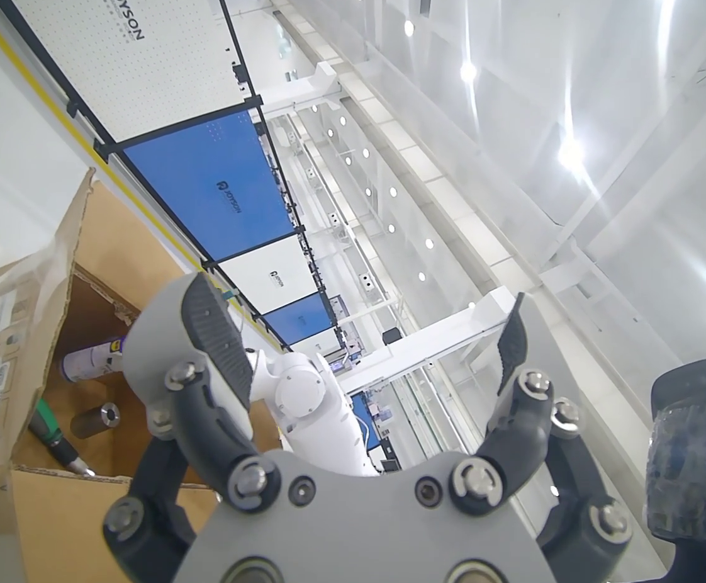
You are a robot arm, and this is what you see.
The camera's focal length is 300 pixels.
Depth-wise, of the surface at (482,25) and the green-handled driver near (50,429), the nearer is the green-handled driver near (50,429).
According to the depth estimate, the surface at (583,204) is 14.5 feet from the camera.
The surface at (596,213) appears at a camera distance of 14.3 feet.
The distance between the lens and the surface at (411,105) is 22.9 feet.
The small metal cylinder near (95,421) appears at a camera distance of 1.4 feet.
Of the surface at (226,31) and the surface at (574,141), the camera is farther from the surface at (574,141).
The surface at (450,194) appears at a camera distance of 22.1 feet.
